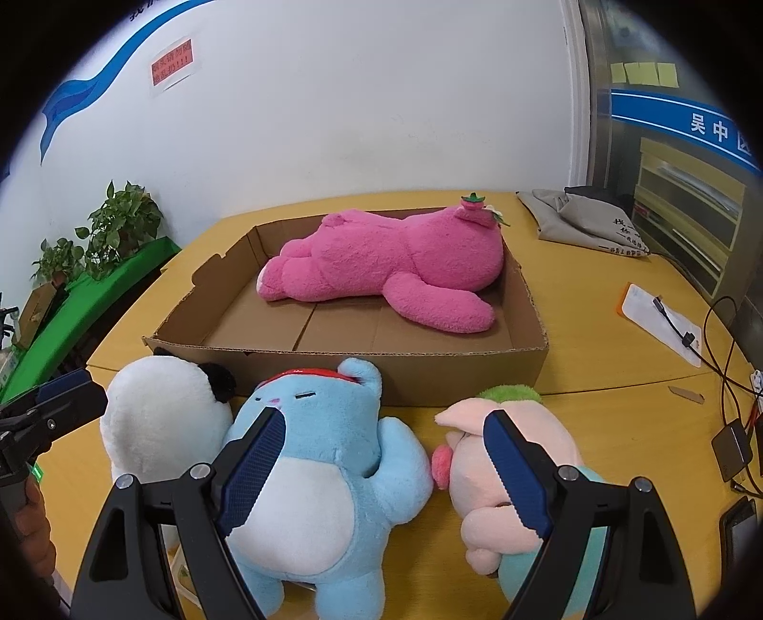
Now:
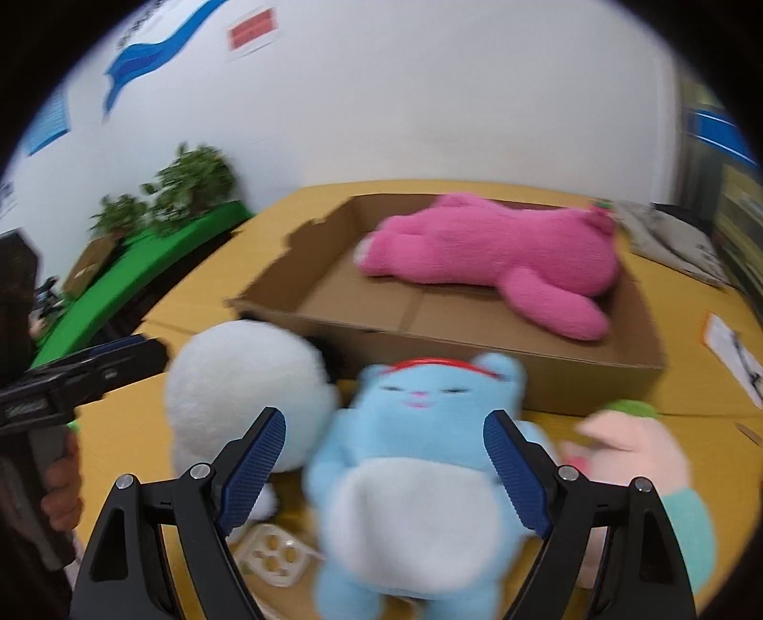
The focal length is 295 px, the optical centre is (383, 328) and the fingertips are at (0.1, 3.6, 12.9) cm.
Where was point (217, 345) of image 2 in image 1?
[132, 381]
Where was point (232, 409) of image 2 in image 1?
[148, 434]
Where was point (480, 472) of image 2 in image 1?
[333, 465]
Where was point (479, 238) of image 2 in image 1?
[358, 252]
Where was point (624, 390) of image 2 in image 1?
[509, 376]
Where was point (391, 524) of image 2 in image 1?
[263, 515]
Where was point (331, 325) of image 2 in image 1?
[224, 350]
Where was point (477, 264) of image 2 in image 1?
[358, 277]
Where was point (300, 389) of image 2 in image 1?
[195, 409]
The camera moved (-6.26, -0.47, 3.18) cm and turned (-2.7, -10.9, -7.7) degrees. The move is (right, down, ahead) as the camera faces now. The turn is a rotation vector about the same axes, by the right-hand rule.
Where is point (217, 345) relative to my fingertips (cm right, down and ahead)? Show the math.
In image 1: (132, 381)
Lens distortion: too large to triangulate
Estimated depth ≈ 19.1 cm
Right of the camera ≈ -12.1 cm
Down from the camera ≈ 1.2 cm
Offset = (right, down, depth) − fingertips = (-12.1, 1.2, 19.1) − (0.1, 3.6, 12.9) = (-12.2, -2.4, 6.2) cm
Would closing now pinch that exact spot? no
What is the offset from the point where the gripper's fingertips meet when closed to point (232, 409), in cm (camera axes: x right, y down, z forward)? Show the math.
In image 1: (148, 434)
Lens distortion: too large to triangulate
Estimated depth ≈ 17.0 cm
Right of the camera ≈ -9.9 cm
Down from the camera ≈ 5.3 cm
Offset = (right, down, depth) − fingertips = (-9.9, 5.3, 17.0) − (0.1, 3.6, 12.9) = (-10.0, 1.7, 4.1) cm
Would closing now pinch that exact spot? no
